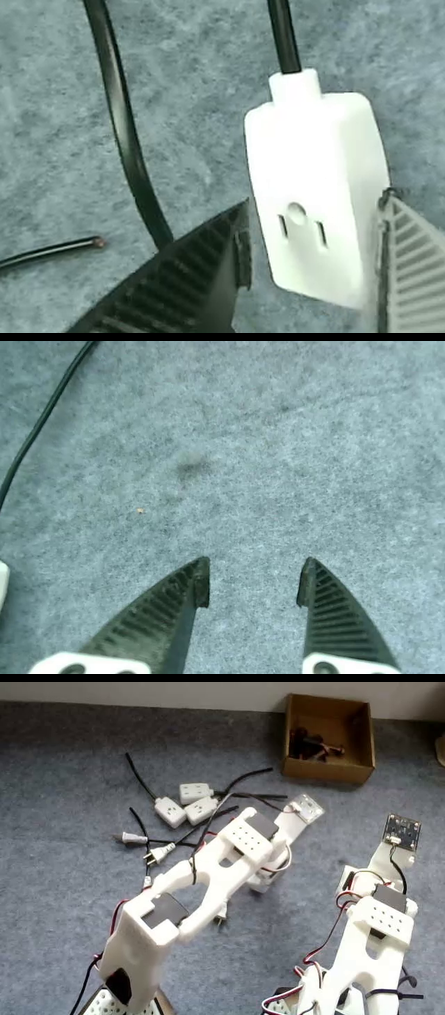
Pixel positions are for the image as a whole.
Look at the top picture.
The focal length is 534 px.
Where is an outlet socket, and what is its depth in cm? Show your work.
Pixel: (316, 199)
Endpoints: (300, 72), (343, 306)
Apparent size = √((343 - 300)² + (306 - 72)²) = 238 px
Actual size ≈ 5.3 cm
Depth = focal length × actual size / apparent size = 534 × 5.3 / 238 = 11.9 cm
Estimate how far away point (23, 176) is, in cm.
15.2
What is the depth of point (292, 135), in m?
0.114
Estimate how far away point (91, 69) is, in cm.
14.2
